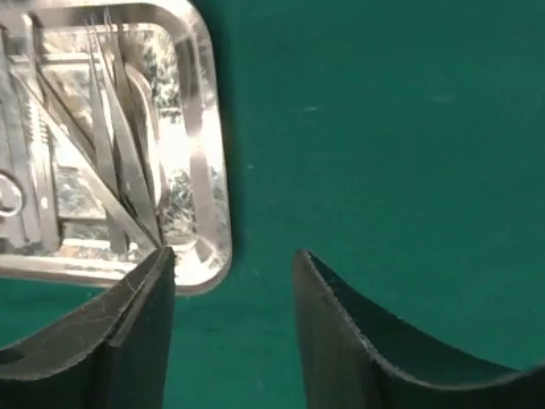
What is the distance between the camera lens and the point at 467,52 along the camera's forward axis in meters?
0.21

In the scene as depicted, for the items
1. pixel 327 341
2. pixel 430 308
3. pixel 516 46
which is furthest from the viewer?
pixel 430 308

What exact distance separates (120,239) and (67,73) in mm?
94

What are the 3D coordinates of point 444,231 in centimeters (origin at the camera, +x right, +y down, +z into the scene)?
(8.0, 1.3, 25.0)

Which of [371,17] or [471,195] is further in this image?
[471,195]

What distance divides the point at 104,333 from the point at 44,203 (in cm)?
22.8

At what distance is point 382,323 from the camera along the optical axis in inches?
3.58

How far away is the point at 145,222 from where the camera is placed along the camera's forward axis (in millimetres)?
277

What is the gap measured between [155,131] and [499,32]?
0.516ft

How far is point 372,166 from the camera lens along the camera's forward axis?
0.24m

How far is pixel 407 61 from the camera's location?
8.65 inches

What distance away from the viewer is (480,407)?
42 mm

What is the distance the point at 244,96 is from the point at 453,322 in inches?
6.07

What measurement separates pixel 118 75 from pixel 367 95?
118 mm

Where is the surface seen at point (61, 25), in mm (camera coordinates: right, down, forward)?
(-101, -85, 239)

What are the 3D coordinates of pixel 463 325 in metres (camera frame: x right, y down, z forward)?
(0.096, 0.061, 0.269)

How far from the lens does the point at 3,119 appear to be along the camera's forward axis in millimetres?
267

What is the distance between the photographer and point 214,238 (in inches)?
10.74

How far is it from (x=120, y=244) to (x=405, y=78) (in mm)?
173

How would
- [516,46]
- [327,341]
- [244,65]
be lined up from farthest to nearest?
[244,65]
[516,46]
[327,341]

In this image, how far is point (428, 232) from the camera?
25.2cm

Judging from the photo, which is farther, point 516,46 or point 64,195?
point 64,195

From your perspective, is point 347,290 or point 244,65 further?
point 244,65
